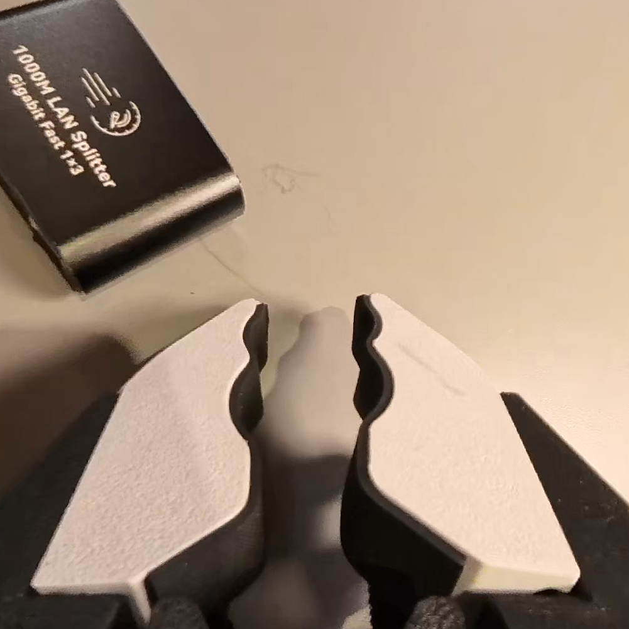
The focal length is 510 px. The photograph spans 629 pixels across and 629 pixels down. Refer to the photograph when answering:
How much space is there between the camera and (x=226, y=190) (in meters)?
0.140

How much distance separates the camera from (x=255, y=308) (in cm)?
12.0

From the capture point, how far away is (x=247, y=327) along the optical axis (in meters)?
0.115

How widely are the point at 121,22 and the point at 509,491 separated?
15.1 centimetres

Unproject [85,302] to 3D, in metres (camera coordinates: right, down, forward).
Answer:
(-0.063, -0.003, 0.140)

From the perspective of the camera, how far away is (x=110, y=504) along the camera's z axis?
0.072m

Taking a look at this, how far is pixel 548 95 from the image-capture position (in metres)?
0.218

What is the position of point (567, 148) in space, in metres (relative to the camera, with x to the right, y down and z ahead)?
(0.104, -0.068, 0.213)

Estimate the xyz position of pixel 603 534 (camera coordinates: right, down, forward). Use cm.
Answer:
(3.9, 3.0, 6.7)

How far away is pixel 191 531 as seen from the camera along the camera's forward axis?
0.222 ft

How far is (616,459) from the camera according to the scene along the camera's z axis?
0.176 m

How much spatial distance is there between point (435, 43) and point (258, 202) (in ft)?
0.348

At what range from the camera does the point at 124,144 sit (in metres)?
0.133

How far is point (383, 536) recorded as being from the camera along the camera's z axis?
6.9 centimetres
